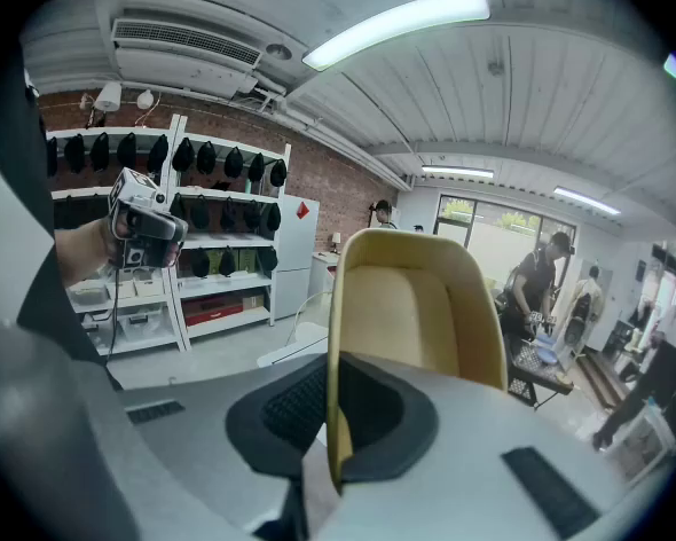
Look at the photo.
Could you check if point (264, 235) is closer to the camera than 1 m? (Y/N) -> N.
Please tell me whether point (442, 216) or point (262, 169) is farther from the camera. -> Point (442, 216).
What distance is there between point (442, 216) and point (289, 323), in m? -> 4.44 m.
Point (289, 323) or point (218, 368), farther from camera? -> Point (289, 323).
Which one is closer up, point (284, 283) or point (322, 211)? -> Point (284, 283).
